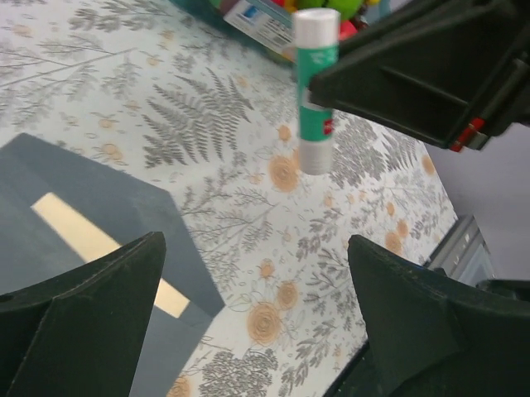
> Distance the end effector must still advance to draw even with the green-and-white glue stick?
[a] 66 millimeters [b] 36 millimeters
[a]
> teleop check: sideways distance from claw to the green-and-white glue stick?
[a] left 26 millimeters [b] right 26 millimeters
[b]
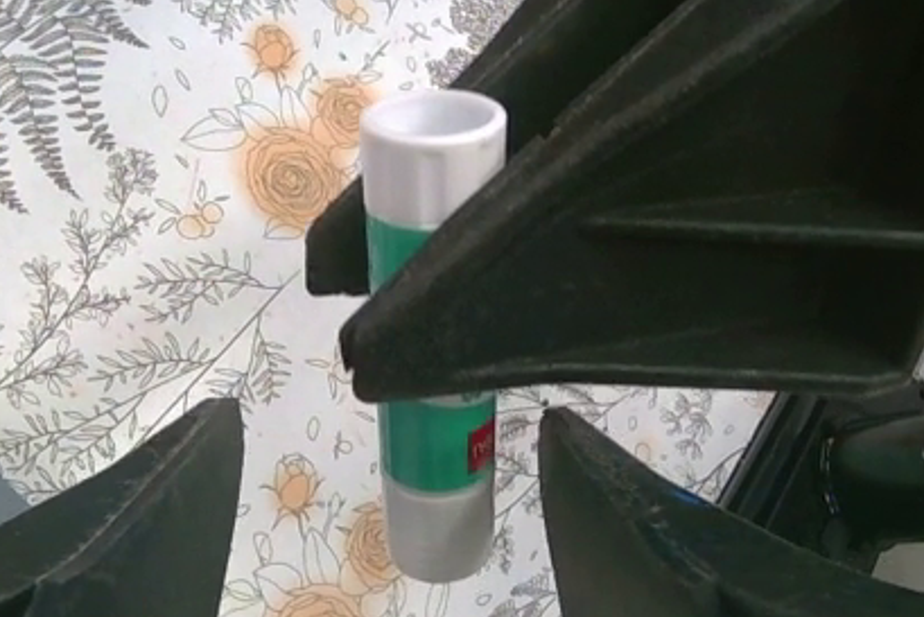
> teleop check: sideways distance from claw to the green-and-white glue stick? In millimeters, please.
Right 6 millimeters
